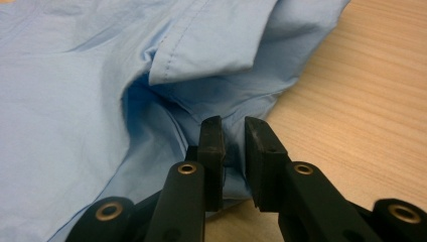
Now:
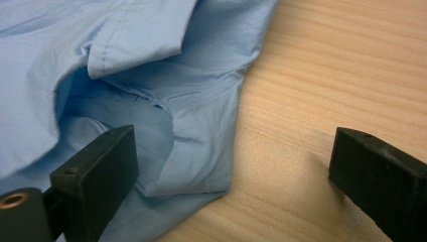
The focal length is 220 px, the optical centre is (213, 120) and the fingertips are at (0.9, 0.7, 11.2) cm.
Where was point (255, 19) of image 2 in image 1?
[301, 48]
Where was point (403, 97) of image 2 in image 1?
out of view
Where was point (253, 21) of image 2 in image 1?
[298, 49]
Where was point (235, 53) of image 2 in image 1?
[274, 77]
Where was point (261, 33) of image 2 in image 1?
[303, 62]
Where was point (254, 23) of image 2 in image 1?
[299, 52]
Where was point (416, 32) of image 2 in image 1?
out of view
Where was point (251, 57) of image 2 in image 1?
[288, 84]
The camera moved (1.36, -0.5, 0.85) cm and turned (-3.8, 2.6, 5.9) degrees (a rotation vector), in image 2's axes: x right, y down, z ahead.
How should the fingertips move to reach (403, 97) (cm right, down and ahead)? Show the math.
Same point in image 1: out of view, so can't triangulate
Estimated depth ≈ 11.8 cm
Right of the camera = (x − centre x) × depth ÷ focal length = (403 − 213) × 11.8 ÷ 220 = 10.2 cm
Down from the camera = (y − centre y) × depth ÷ focal length = (97 − 120) × 11.8 ÷ 220 = -1.2 cm
Offset = (right, down, depth) − fingertips = (10.2, -1.2, 11.8) − (0.9, 0.7, 11.2) = (9.3, -1.9, 0.6) cm
Between the fingers? no
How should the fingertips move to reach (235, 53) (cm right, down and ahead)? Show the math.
Same point in image 1: (274, 77)
Lens distortion: small
With the camera's turn undone = (274, 77) rotated by (3.8, -2.6, -5.9) degrees = (259, 57)
Parallax in x = 259 − 235 = 24 px
Pixels from centre = 259 − 213 = 46 px
Depth = (focal length × move right − pixels from centre × move ahead) ÷ parallax = (220 × 1.36 − 46 × 0.85) ÷ 24 = (299.2 − 39.1) ÷ 24 = 260.1 ÷ 24 = 10.8 cm
Right of the camera = (x − centre x) × depth ÷ focal length = (235 − 213) × 10.8 ÷ 220 = 1.1 cm
Down from the camera = (y − centre y) × depth ÷ focal length = (53 − 120) × 10.8 ÷ 220 = -3.3 cm
Offset = (right, down, depth) − fingertips = (1.1, -3.3, 10.8) − (0.9, 0.7, 11.2) = (0.2, -4.0, -0.4) cm
Between the fingers? no
